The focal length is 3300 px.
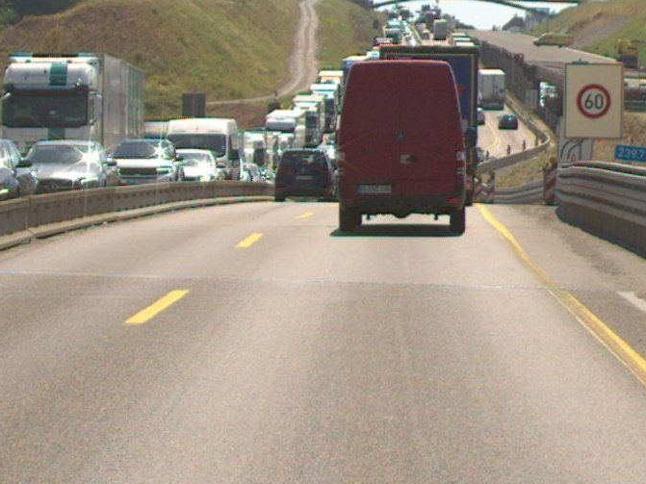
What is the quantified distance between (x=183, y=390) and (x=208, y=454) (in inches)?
151

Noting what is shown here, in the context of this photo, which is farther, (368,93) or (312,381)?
(368,93)

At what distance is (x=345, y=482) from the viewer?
1447 cm

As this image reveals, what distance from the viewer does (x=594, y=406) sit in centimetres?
1847

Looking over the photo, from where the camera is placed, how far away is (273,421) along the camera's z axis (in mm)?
17432

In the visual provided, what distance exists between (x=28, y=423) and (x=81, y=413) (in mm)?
613

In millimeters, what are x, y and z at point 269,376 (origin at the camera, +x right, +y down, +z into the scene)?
(-333, 825, 20424)

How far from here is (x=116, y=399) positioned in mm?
18564

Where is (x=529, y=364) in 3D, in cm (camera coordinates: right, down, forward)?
(134, 79, 2141)

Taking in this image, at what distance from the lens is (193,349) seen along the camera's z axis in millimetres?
22784

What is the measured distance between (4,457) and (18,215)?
83.5ft

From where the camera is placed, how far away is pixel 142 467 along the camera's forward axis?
15.0 metres

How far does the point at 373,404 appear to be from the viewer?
60.9ft

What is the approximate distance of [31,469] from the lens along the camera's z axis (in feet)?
49.2

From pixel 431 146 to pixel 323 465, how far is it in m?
34.1

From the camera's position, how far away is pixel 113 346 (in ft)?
75.3

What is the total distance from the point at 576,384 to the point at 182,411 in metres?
3.20

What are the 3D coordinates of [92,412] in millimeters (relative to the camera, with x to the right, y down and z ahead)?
(-1240, 910, 17840)

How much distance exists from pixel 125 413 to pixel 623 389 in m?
3.48
